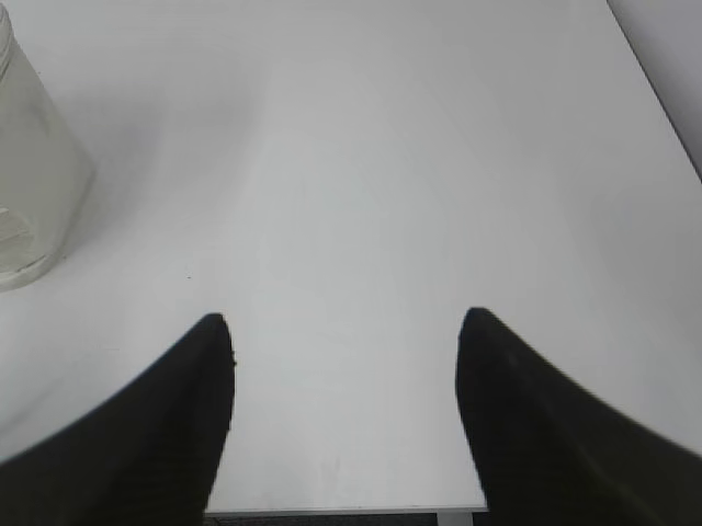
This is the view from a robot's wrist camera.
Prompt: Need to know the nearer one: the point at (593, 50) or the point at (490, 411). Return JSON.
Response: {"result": "point at (490, 411)"}

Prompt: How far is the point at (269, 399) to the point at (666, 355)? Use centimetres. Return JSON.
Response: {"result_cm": 24.9}

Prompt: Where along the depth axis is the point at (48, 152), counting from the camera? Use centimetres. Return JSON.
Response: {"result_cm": 37.5}

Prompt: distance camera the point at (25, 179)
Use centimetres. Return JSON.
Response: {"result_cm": 35.0}

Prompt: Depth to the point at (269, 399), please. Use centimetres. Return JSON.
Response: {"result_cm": 33.2}

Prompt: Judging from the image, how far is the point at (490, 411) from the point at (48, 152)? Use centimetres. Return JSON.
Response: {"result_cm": 37.5}

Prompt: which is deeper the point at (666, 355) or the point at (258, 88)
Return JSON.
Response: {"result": "point at (258, 88)"}

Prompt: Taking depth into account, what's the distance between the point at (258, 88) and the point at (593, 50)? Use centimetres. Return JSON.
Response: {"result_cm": 32.0}

